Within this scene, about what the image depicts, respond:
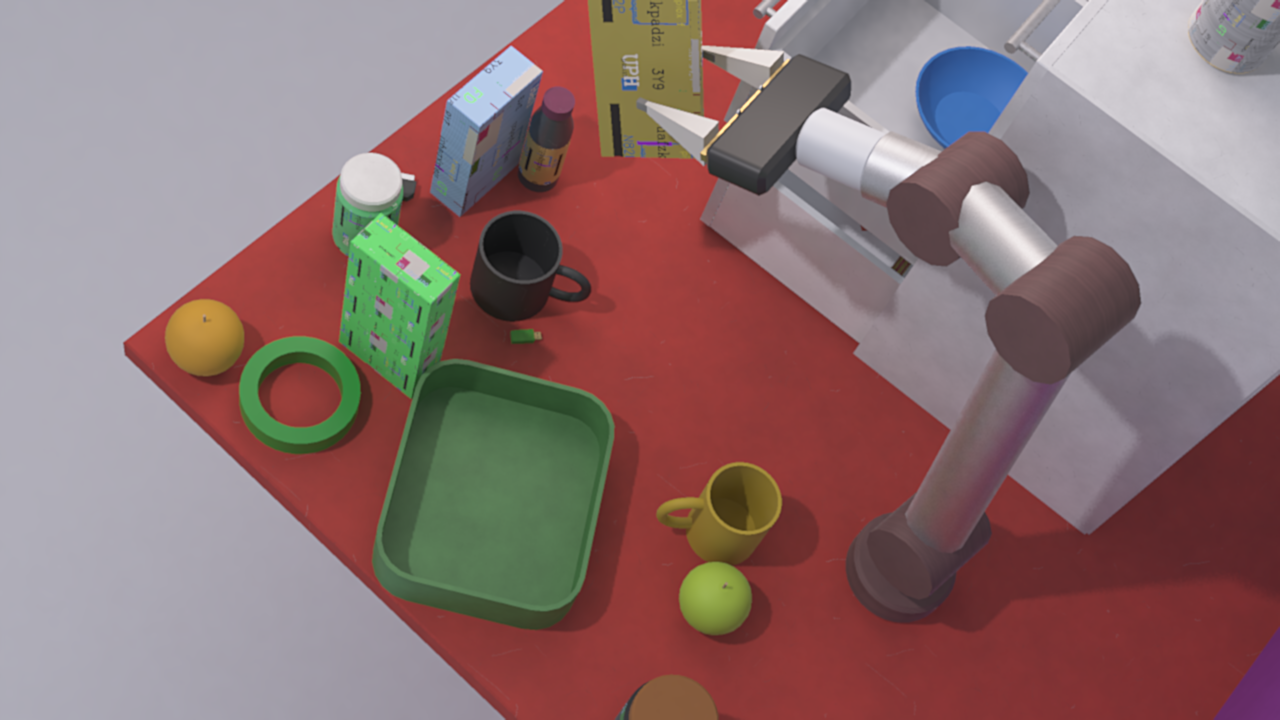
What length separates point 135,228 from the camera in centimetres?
250.9

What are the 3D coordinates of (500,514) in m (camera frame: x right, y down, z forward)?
(-0.126, 0.140, 1.605)

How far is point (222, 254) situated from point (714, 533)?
3.895 ft

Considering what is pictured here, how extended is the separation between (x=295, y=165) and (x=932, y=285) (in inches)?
50.44

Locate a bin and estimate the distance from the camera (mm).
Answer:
(494,495), 1612 mm

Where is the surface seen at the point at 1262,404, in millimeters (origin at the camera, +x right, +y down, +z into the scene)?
(642, 46, 1833)

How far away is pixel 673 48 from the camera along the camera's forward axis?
1.452m

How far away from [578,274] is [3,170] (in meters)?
1.210

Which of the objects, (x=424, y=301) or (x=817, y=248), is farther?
(x=817, y=248)

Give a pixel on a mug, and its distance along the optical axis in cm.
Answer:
(523, 260), 172.7 cm

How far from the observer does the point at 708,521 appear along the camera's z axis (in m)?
1.574

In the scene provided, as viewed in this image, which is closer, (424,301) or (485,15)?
(424,301)

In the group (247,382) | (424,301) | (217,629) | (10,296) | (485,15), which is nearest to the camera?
(424,301)

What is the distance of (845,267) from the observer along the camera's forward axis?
169.0 cm

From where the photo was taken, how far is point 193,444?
2.384m

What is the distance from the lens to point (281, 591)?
231.9 cm

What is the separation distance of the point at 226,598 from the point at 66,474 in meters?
0.270

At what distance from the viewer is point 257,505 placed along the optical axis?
236.4cm

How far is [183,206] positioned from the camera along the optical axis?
2540mm
